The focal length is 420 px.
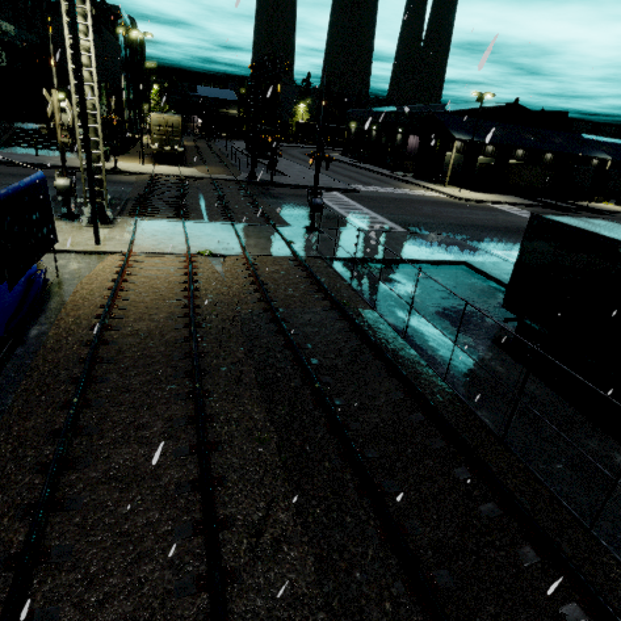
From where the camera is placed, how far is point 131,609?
463cm

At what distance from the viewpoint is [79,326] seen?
33.8ft

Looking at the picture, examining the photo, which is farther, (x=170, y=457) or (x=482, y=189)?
(x=482, y=189)

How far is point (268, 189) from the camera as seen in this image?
34563mm

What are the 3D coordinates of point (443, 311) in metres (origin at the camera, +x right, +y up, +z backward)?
(4.77, -0.05, -14.96)

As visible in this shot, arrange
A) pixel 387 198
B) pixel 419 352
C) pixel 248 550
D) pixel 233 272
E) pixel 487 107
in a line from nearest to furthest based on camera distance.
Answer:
pixel 248 550 < pixel 419 352 < pixel 233 272 < pixel 387 198 < pixel 487 107

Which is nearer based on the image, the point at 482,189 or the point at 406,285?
the point at 406,285

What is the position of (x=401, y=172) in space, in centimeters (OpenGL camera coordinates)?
(1269, 1925, -5877)

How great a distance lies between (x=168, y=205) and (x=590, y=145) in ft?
191

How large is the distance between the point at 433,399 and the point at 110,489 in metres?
6.27

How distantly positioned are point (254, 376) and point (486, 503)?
5.14m

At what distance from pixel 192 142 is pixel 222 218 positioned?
51.2 meters

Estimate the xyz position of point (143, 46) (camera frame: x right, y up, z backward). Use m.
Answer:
(-31.53, 49.99, -81.55)

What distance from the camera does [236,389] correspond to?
341 inches

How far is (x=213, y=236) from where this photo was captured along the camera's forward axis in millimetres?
18835

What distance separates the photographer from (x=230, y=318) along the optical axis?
11.7 metres

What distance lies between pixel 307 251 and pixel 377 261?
315 cm

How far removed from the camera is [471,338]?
13.2 meters

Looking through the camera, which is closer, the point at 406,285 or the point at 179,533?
the point at 179,533

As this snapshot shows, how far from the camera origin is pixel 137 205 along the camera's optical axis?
23086 millimetres

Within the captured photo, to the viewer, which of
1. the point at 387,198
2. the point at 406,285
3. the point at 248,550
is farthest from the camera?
the point at 387,198

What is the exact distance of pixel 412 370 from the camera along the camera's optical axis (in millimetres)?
10026

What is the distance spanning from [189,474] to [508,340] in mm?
10823
